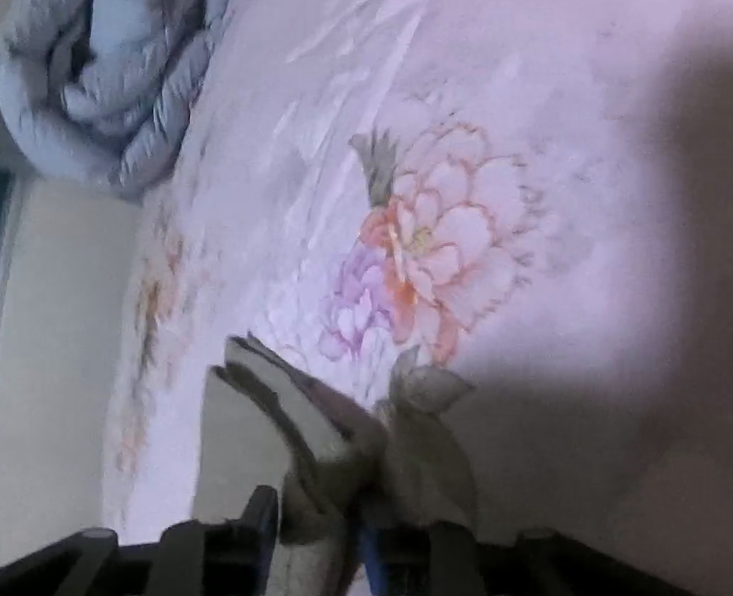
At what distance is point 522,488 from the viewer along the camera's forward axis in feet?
0.361

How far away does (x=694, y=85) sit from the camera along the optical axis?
91mm

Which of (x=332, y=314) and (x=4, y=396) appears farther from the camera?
(x=4, y=396)

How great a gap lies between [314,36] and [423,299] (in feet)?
0.759

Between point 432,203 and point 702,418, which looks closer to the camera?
point 702,418

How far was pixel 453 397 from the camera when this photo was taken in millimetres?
136

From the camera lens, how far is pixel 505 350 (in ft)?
0.413

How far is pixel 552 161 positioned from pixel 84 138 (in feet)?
2.375

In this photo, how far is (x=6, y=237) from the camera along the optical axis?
1455mm

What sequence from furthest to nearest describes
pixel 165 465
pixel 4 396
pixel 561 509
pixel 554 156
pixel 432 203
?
pixel 4 396 → pixel 165 465 → pixel 432 203 → pixel 554 156 → pixel 561 509

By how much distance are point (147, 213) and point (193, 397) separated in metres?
0.826

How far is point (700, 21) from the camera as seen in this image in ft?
0.293

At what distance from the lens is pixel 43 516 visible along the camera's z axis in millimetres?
1494

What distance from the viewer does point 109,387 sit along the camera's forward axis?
1.599m

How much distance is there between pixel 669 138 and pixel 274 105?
28.9 cm

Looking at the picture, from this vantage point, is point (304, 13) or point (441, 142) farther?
point (304, 13)

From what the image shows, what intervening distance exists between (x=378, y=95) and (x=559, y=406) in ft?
0.509

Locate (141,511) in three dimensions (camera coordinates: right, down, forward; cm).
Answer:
(-23.3, 21.7, 47.7)

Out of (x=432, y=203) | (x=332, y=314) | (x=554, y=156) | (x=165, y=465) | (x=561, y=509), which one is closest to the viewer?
(x=561, y=509)

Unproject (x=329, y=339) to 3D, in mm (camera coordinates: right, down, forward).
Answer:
(-14, 16, 200)

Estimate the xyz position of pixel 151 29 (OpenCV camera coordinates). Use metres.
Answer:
(-0.309, -0.420, 0.679)

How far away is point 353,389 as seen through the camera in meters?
0.176

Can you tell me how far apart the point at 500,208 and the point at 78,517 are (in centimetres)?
193.0
